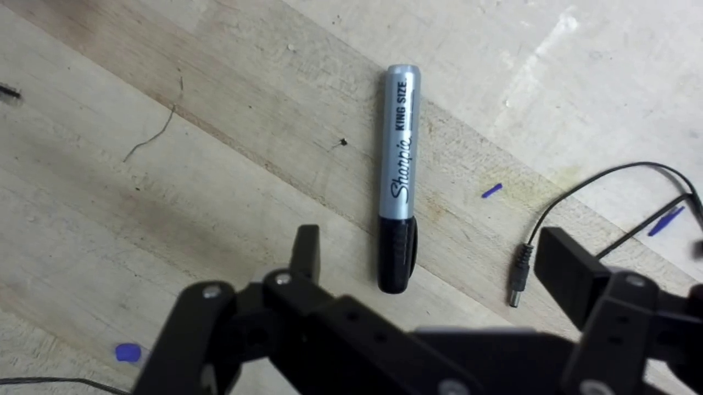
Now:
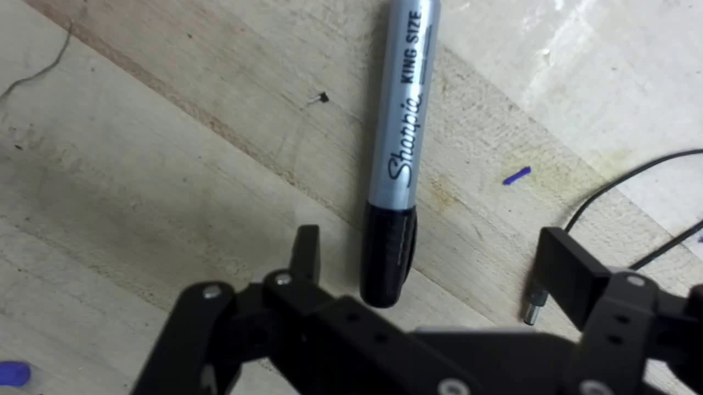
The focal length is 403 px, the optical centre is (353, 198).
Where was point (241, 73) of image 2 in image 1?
[285, 129]
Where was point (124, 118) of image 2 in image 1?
[207, 165]
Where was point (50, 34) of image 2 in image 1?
[159, 113]
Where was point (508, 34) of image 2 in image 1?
[474, 89]
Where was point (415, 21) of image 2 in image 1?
[402, 88]
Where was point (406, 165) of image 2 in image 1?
[404, 187]
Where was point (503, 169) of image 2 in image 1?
[481, 186]
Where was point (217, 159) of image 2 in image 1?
[270, 190]
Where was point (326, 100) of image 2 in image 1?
[345, 143]
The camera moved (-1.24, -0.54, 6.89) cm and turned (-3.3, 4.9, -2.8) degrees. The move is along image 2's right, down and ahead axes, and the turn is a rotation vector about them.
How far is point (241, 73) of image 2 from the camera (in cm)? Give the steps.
Same point in image 1: (285, 129)
Lens distortion: small
Corrected for the turn = (285, 129) rotated by (3.3, -4.9, 2.8) degrees = (252, 99)
Parallax in y = 99 − 73 = 26 px
Pixels from centre = 99 − 198 = -99 px
Depth = (focal length × move down − pixels from centre × move ahead) / parallax = (403 × (-0.54) − (-99) × 6.89) / 26 = (-217.62 − (-682.11)) / 26 = 464.49 / 26 = 17.9 cm
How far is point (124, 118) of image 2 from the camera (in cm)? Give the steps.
Same point in image 1: (207, 165)
Lens distortion: small
Corrected for the turn = (207, 165) rotated by (3.3, -4.9, 2.8) degrees = (168, 132)
Parallax in x = 168 − 124 = 44 px
Pixels from centre = 168 − 353 = -185 px
Depth = (focal length × move right − pixels from centre × move ahead) / parallax = (403 × (-1.24) − (-185) × 6.89) / 44 = (-499.72 − (-1274.65)) / 44 = 774.93 / 44 = 17.6 cm
